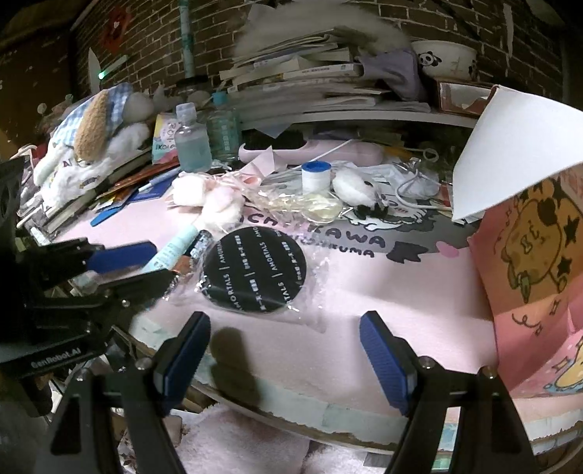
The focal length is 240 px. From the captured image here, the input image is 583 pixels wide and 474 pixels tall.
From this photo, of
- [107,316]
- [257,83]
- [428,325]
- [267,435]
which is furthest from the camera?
[257,83]

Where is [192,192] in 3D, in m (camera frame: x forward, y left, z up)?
(0.215, 0.095, 0.044)

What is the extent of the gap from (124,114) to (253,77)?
0.771ft

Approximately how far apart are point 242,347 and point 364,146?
277 millimetres

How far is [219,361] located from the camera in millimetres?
109

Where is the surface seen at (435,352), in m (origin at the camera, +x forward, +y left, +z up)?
(0.101, -0.079, -0.061)

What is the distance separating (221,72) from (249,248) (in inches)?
16.91

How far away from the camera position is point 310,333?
121 millimetres

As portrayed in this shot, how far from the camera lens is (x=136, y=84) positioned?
737 millimetres

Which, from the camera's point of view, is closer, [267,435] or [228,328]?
[228,328]

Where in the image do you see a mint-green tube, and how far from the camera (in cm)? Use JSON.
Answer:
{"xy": [173, 247], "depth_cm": 16.7}

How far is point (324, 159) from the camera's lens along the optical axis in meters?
0.289

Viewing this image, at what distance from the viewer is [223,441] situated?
0.614 ft

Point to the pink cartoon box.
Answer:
(540, 236)

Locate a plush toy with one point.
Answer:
(91, 142)

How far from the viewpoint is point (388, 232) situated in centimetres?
19.0

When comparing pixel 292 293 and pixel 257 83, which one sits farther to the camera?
pixel 257 83

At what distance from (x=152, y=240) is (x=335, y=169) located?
0.188 metres

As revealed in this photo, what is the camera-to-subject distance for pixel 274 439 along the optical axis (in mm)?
197

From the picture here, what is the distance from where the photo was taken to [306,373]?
103 mm
